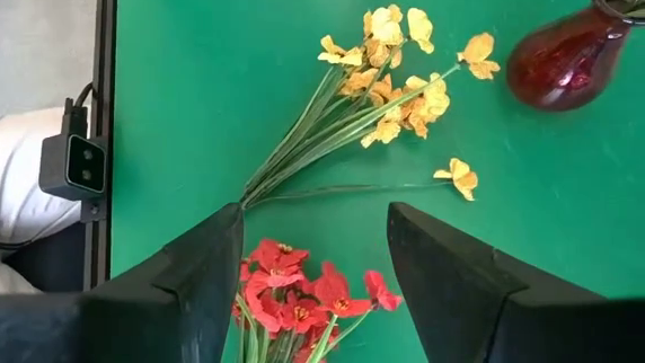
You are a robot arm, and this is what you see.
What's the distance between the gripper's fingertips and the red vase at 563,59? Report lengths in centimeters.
~25.1 centimeters.

